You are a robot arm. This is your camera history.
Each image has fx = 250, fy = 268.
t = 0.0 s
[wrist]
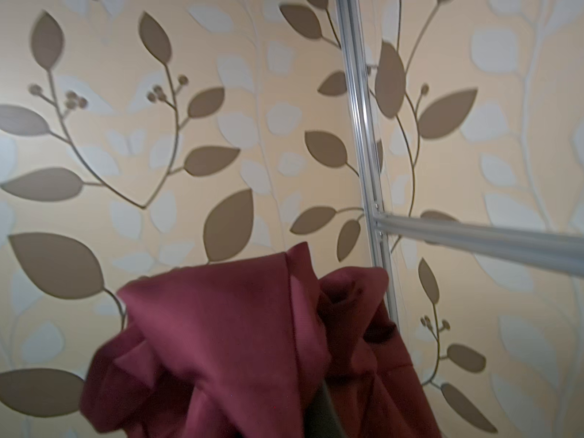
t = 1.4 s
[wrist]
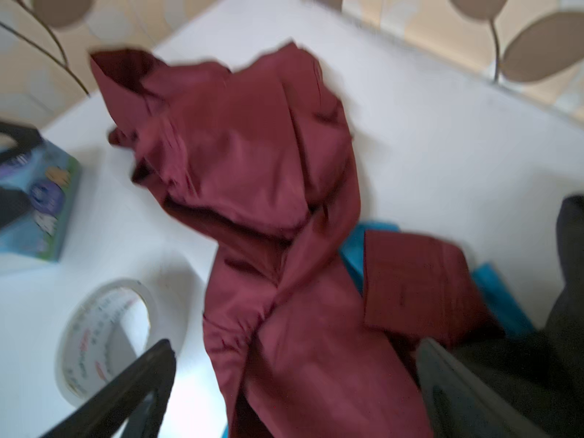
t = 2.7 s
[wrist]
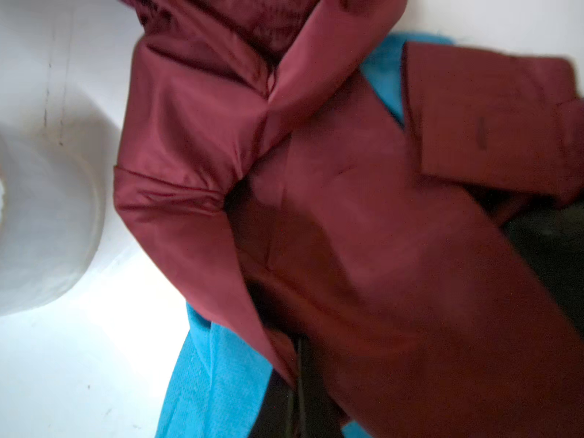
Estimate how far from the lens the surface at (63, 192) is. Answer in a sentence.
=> It's 130 mm away.
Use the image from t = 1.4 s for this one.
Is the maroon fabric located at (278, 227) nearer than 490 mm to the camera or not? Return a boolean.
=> True
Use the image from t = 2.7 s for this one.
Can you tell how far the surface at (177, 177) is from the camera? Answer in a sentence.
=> I'd say 104 mm.
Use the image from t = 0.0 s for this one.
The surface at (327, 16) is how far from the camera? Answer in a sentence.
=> Its depth is about 524 mm.
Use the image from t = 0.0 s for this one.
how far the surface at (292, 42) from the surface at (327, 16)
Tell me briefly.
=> Just about 100 mm.
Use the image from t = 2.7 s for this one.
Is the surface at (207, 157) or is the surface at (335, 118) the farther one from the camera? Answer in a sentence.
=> It would be the surface at (335, 118).
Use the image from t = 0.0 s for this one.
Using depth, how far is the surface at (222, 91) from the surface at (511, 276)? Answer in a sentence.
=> I get 553 mm.
